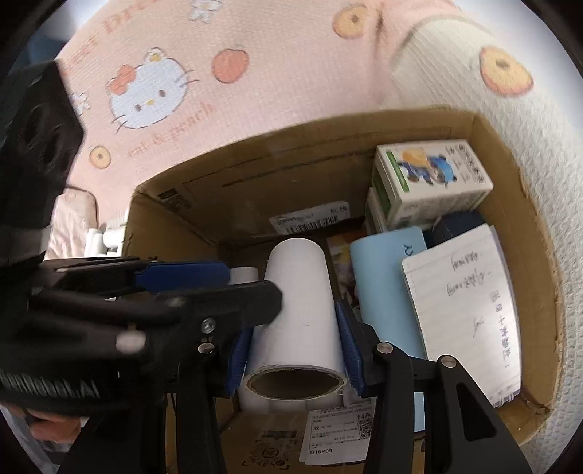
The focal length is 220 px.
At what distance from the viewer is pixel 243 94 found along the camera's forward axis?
313 millimetres

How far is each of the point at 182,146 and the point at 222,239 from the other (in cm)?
26.6

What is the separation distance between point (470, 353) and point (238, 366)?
5.51 inches

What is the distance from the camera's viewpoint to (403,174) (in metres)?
0.128

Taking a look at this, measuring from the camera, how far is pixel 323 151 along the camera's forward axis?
0.485 ft

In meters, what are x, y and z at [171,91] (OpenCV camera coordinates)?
(-0.212, -0.265, 0.279)

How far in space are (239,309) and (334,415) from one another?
15.0 cm

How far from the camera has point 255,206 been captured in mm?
194

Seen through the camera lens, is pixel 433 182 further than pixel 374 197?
No

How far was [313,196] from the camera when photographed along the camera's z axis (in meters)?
0.192

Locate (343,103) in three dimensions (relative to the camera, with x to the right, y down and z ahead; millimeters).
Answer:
(85, -233, 313)

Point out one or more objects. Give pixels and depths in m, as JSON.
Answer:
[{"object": "open cardboard box", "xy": [203, 192], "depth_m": 0.168}, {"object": "handwritten lined notepad", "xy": [463, 310], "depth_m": 0.107}, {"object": "pale blue booklet", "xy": [386, 269], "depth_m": 0.141}, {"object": "colourful printed card", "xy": [341, 263], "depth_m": 0.253}]

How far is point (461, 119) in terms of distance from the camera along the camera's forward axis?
0.117m

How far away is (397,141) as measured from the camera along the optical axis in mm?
139

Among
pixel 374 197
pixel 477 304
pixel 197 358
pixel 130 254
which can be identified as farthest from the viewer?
pixel 374 197

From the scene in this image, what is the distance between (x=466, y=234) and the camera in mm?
115

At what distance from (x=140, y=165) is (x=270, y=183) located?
385 millimetres

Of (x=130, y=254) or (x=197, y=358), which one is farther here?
(x=130, y=254)
